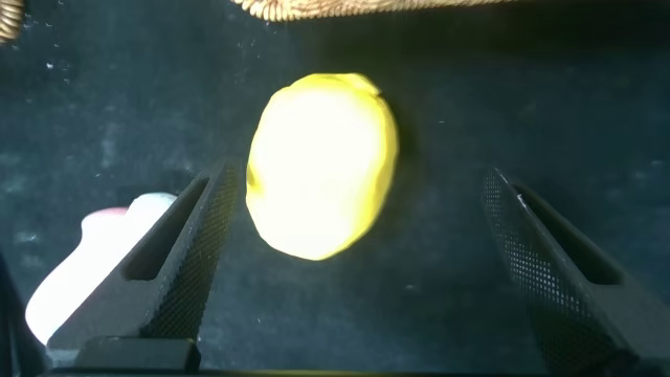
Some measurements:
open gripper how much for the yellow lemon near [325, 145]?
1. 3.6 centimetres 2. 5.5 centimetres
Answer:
2
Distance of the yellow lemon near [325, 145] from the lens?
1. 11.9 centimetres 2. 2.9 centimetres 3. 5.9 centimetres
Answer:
1
